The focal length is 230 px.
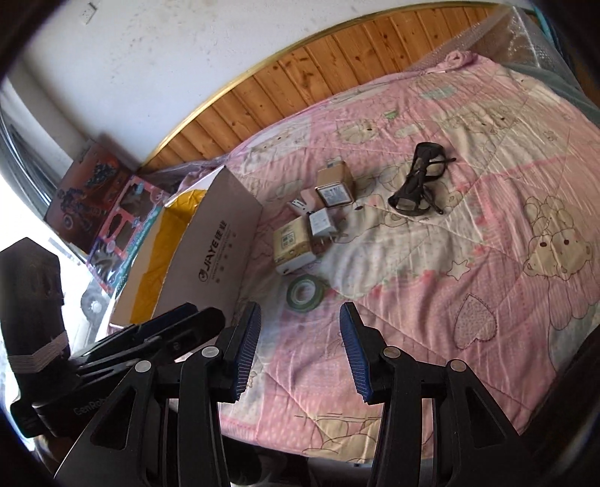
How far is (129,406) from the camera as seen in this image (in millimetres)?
48

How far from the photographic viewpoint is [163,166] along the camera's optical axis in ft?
2.861

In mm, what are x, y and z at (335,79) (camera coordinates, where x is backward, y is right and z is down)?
(-565, 118, -520)

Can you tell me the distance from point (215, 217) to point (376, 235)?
9.39 inches

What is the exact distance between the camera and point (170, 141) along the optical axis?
0.766 m

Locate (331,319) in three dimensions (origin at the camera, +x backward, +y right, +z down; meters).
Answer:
(-0.246, 0.038, 0.079)

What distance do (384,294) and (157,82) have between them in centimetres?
93.8

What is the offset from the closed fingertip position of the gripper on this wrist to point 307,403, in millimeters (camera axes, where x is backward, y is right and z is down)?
(-72, 9, 126)

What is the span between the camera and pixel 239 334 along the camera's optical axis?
0.292ft

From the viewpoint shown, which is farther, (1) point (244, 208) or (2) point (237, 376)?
(1) point (244, 208)

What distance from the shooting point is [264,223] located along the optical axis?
1.405ft

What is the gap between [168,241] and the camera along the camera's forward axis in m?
0.486

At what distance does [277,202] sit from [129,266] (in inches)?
26.22

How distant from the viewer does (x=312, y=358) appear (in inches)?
9.02

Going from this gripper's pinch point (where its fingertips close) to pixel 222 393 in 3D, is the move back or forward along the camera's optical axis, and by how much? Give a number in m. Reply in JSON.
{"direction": "back", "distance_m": 0.065}

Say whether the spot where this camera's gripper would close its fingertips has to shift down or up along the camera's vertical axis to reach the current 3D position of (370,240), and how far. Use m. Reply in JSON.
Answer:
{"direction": "up", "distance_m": 0.046}

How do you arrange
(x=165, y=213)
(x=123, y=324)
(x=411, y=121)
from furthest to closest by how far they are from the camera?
(x=165, y=213)
(x=411, y=121)
(x=123, y=324)

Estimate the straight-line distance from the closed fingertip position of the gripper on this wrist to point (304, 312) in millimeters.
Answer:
149

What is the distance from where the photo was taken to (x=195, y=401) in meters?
0.052

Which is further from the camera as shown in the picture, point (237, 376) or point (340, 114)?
point (340, 114)

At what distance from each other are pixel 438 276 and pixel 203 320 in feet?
0.715

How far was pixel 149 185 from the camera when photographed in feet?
2.639

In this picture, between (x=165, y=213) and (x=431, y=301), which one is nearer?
(x=431, y=301)

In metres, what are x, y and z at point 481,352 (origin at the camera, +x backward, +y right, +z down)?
(-0.141, 0.164, 0.093)

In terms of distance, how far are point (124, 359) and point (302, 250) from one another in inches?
9.56

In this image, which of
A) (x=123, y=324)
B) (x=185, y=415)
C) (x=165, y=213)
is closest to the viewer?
(x=185, y=415)

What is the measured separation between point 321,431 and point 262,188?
1.563 ft
